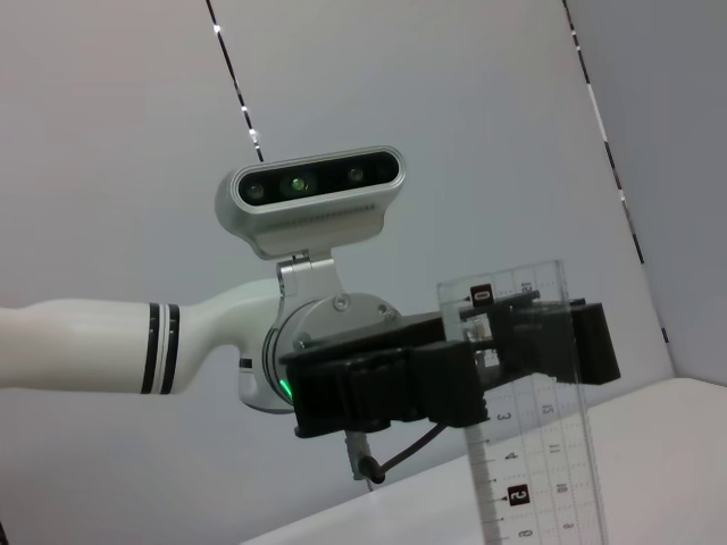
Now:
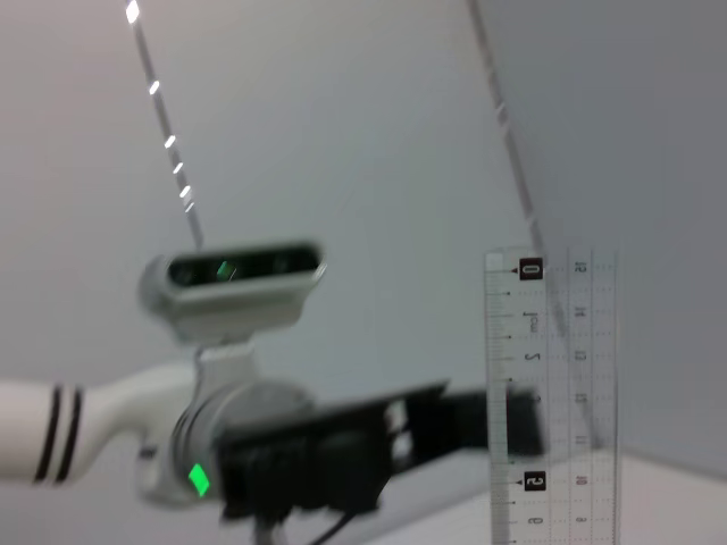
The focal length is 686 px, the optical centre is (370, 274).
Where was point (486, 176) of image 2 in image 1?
[560, 105]
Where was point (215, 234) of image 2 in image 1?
hidden
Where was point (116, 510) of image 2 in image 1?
[200, 441]
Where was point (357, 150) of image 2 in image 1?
[423, 82]
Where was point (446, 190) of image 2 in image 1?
[518, 121]
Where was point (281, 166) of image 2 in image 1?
[346, 102]
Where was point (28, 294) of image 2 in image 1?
[108, 237]
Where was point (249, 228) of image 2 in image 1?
hidden
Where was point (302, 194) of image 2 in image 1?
[368, 131]
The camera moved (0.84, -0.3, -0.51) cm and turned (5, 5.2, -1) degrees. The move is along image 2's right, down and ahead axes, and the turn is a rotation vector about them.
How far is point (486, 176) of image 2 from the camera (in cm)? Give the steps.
Same point in image 1: (560, 105)
Lens distortion: small
Corrected for the turn = (560, 105) rotated by (-5, -5.2, 1) degrees = (494, 173)
Disparity in x = 494 − 486 = 8 px, too small to triangulate
Estimated depth ≈ 87.4 cm
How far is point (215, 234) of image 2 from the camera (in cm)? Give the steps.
Same point in image 1: hidden, so can't triangulate
Estimated depth ≈ 79.5 cm
